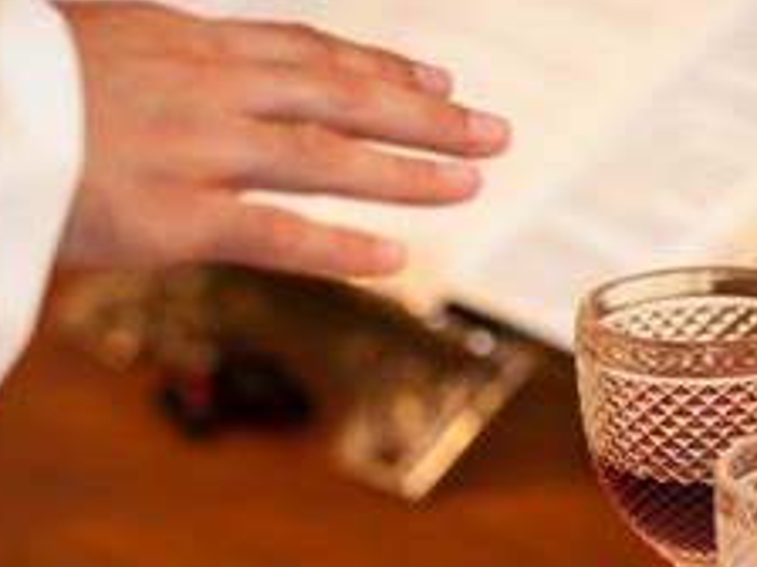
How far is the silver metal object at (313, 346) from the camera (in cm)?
193.4
